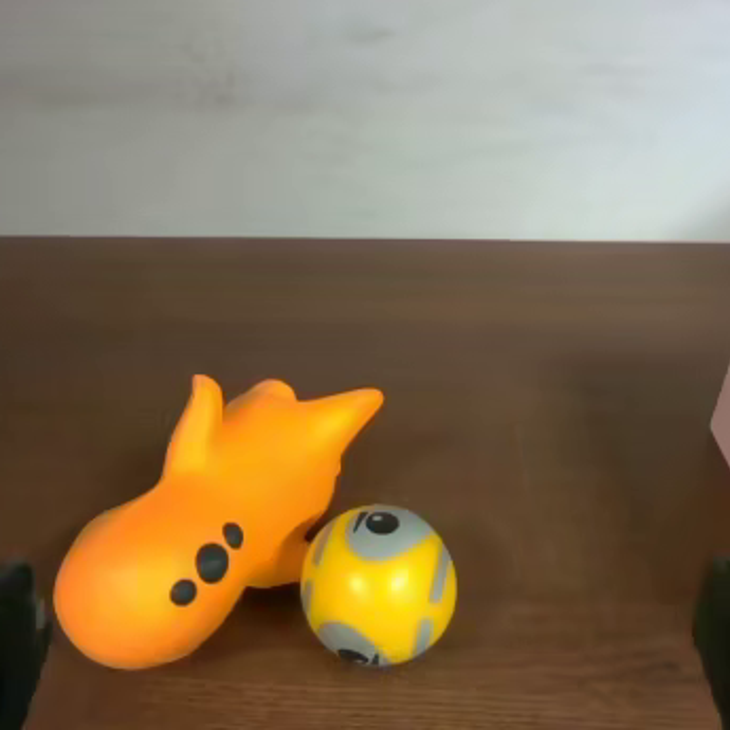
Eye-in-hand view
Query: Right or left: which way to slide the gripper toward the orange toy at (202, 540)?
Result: left
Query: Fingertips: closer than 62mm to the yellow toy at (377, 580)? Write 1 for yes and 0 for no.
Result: 0
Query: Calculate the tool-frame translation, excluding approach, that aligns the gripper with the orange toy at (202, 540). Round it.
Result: left 6cm; down 10cm
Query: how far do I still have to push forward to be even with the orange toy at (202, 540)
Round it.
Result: 12cm
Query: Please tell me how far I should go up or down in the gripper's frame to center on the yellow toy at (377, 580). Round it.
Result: down 11cm
